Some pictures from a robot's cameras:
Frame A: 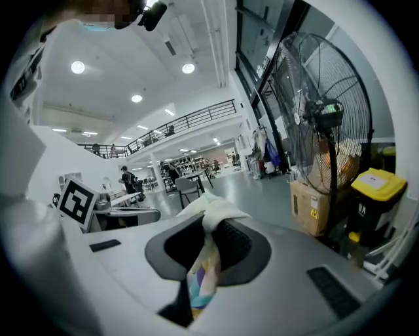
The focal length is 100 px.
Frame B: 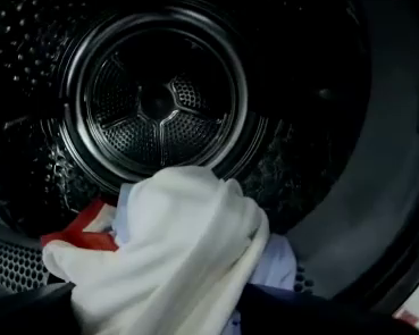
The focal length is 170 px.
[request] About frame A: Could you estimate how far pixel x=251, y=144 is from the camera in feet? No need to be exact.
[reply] The estimated depth of pixel x=251, y=144 from the camera is 14 ft.
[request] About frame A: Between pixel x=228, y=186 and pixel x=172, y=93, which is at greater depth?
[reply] Depth comparison of pixel x=228, y=186 and pixel x=172, y=93: the farther is pixel x=172, y=93.
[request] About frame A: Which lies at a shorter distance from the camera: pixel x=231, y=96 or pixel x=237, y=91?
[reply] Between pixel x=231, y=96 and pixel x=237, y=91, the one that comes first in depth is pixel x=237, y=91.
